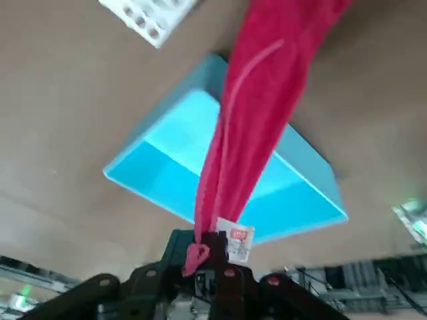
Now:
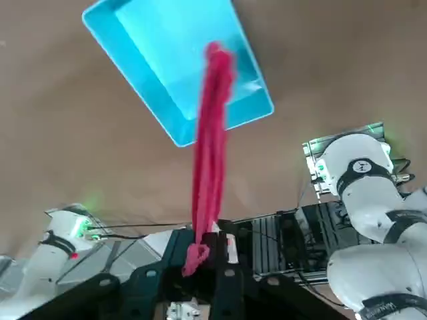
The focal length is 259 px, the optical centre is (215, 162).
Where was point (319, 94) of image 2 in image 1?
[409, 162]
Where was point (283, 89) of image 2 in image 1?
[353, 164]
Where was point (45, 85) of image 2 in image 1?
[98, 193]
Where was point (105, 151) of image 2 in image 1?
[167, 229]
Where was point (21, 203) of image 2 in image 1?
[112, 262]
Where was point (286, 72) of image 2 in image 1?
[355, 149]
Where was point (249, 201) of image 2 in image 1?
[330, 253]
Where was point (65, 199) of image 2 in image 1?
[145, 259]
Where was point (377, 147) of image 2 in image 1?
out of view
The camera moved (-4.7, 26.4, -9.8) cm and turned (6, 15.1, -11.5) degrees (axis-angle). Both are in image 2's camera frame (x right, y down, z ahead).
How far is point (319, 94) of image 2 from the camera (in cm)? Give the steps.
Same point in image 1: (409, 162)
Lens distortion: small
Corrected for the turn = (409, 162) rotated by (-6, -15.1, 11.5) degrees = (314, 215)
Disparity in y = 215 - 94 = 121 px
Pixels from centre = 215 - 162 = 53 px
Depth = (focal length × move down - pixels from centre × move ahead) / disparity = (259 × 26.4 - 53 × (-9.8)) / 121 = (6837.6 - (-519.4)) / 121 = 7357 / 121 = 60.8 cm
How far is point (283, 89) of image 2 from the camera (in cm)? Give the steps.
Same point in image 1: (353, 164)
Lens distortion: small
Corrected for the turn = (353, 164) rotated by (-6, -15.1, 11.5) degrees = (270, 209)
Disparity in y = 209 - 89 = 120 px
Pixels from centre = 209 - 162 = 47 px
Depth = (focal length × move down - pixels from centre × move ahead) / disparity = (259 × 26.4 - 47 × (-9.8)) / 120 = (6837.6 - (-460.6)) / 120 = 7298.2 / 120 = 60.8 cm
